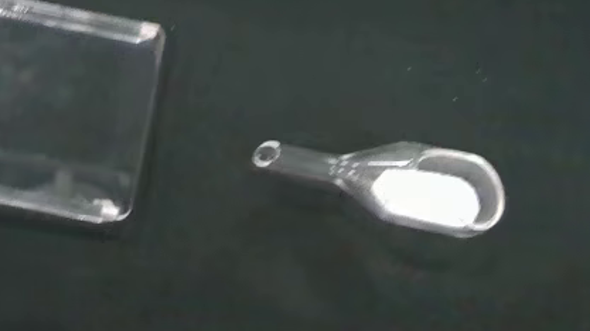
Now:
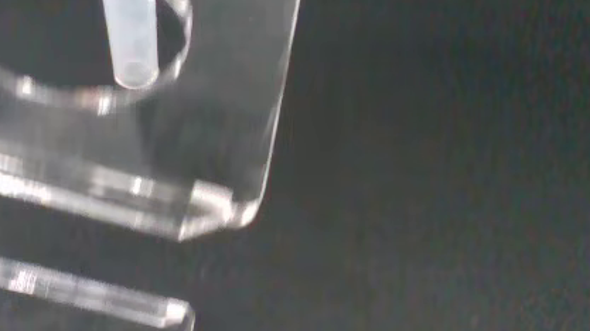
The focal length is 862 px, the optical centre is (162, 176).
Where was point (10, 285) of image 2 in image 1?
[7, 14]
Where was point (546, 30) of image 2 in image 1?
out of view
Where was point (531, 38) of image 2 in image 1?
out of view
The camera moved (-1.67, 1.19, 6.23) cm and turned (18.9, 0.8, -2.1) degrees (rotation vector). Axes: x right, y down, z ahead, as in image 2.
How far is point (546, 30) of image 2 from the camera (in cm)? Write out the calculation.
Same point in image 1: out of view, so can't triangulate
Depth by eye ~ 49.5 cm
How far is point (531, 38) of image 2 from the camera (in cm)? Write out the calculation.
Same point in image 1: out of view, so can't triangulate
Depth by eye ~ 48.7 cm
